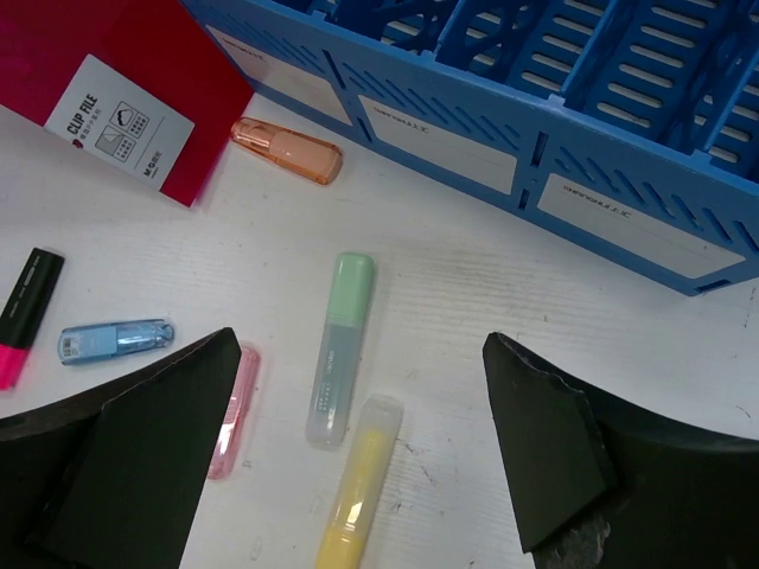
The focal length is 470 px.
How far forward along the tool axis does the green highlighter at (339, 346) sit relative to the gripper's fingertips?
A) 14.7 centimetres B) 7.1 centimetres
B) 7.1 centimetres
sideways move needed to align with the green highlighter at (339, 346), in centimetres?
left: 1.8 centimetres
